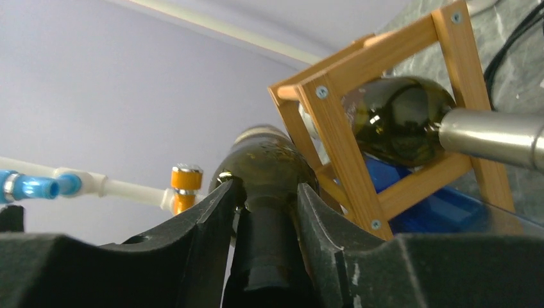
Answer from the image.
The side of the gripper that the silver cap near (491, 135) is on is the right.
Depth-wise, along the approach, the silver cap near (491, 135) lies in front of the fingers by 2 cm.
